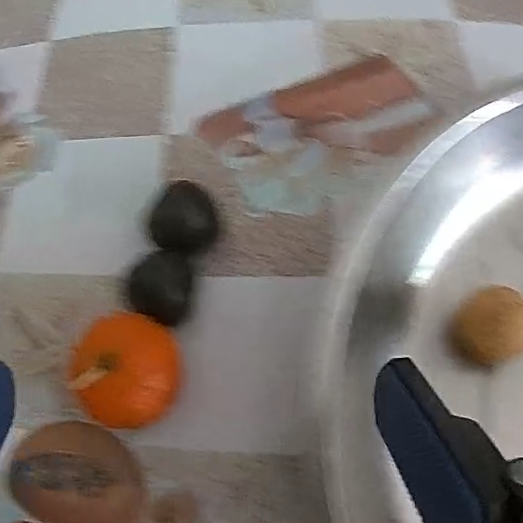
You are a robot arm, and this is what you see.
### Is the small orange at (127, 368) less or more of a hazard to an arm working on the left side of the view than to one on the right?
1: less 2: more
2

### If the image were flipped only top to bottom, which side of the small orange at (127, 368) would the brown fruit at (495, 324) be on, right or left?
1: right 2: left
1

